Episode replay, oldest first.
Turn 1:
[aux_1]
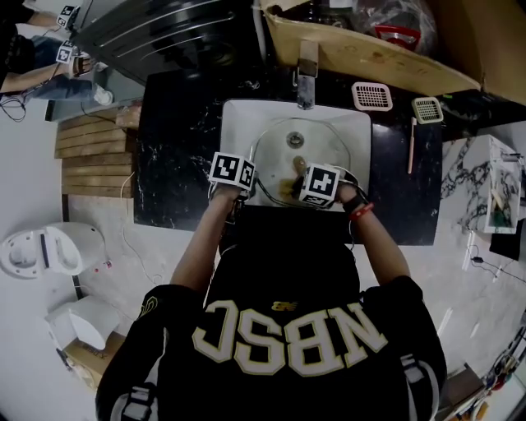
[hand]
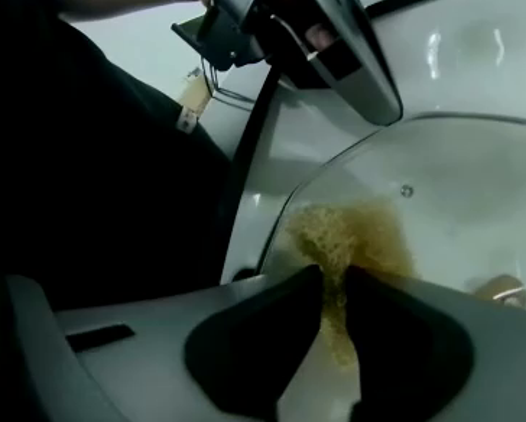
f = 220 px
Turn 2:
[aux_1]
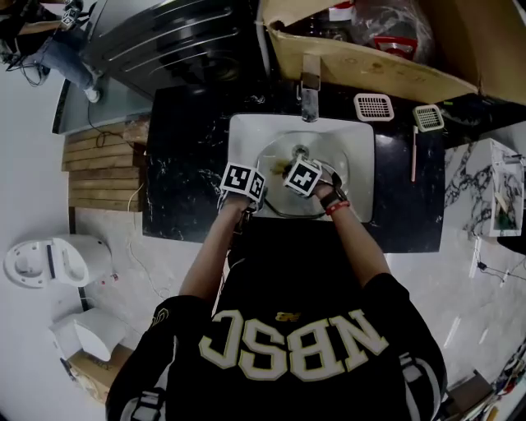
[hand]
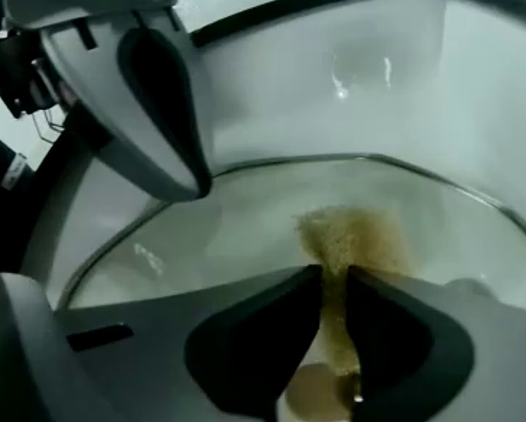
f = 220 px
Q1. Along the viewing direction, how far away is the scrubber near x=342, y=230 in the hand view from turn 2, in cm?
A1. 11.7cm

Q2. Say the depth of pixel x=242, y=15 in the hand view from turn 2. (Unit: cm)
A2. 12.9cm

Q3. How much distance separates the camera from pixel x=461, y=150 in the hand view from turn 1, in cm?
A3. 13.9cm

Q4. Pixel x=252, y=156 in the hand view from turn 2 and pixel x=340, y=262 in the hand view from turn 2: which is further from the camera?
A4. pixel x=252, y=156 in the hand view from turn 2

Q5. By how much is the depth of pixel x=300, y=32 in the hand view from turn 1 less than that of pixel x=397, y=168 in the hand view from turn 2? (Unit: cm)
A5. 5.7cm

